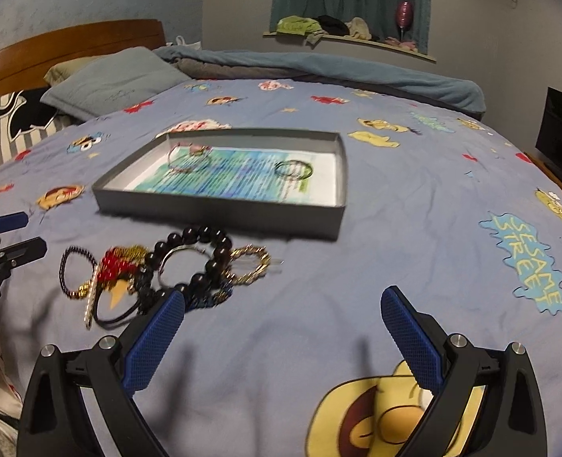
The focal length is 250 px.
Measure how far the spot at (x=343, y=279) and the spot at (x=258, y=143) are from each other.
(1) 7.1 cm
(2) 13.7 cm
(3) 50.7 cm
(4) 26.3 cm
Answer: 4
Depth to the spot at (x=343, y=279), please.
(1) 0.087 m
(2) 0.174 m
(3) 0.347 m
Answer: 2
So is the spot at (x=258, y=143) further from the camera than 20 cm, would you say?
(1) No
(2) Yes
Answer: 2
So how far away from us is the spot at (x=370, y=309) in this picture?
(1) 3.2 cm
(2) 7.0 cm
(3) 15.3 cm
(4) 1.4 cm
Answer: 3
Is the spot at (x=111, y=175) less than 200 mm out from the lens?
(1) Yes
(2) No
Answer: 2
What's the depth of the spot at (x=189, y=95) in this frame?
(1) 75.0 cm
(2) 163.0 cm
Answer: 1
